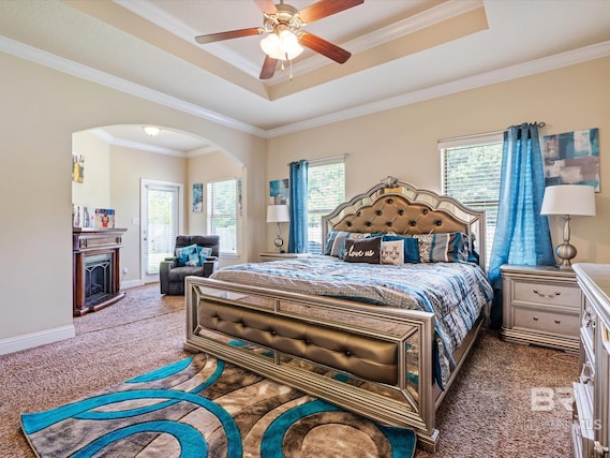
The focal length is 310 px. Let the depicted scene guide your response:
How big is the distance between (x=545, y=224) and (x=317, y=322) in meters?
2.66

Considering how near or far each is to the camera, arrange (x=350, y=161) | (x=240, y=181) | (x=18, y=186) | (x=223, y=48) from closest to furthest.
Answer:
(x=18, y=186)
(x=223, y=48)
(x=350, y=161)
(x=240, y=181)

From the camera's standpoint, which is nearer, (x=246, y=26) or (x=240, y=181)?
(x=246, y=26)

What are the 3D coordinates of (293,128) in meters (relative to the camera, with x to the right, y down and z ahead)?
(-0.20, -1.63, 4.99)

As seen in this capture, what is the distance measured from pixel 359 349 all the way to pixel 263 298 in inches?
31.3

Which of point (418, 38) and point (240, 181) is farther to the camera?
point (240, 181)

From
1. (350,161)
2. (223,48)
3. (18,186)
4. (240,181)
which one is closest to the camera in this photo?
(18,186)

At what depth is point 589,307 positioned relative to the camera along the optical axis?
4.34 feet

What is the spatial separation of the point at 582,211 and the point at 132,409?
371 cm

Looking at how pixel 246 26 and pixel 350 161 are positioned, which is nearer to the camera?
pixel 246 26

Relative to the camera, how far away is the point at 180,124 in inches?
158

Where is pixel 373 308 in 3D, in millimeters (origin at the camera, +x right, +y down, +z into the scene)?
(368, 429, 1682)

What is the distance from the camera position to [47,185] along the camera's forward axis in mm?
2903

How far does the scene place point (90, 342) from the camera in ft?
9.59

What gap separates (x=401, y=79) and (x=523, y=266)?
2.32 m

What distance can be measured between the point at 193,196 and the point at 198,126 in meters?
2.87

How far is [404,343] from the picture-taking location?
160 centimetres

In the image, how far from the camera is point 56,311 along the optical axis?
2.96 metres

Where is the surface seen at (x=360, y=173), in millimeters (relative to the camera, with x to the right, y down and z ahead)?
(768, -773, 4322)

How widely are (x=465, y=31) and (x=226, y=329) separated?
126 inches

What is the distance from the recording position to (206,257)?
17.5 feet

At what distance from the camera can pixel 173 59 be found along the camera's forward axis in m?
2.98

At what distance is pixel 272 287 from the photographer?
2.21 metres
